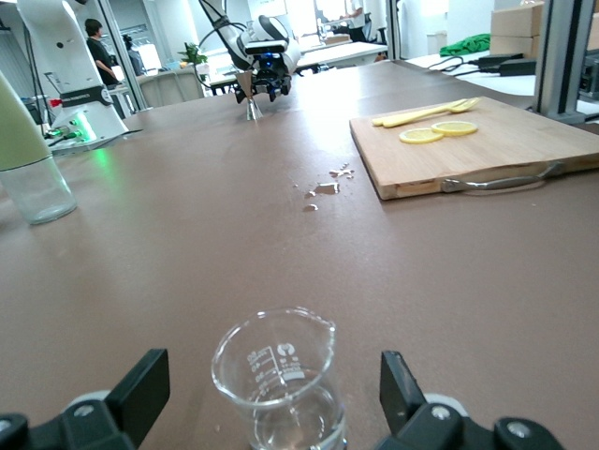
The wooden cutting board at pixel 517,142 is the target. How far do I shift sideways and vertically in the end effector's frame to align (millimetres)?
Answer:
257 millimetres right, 125 millimetres up
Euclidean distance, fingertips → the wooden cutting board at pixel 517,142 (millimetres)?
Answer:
385 millimetres
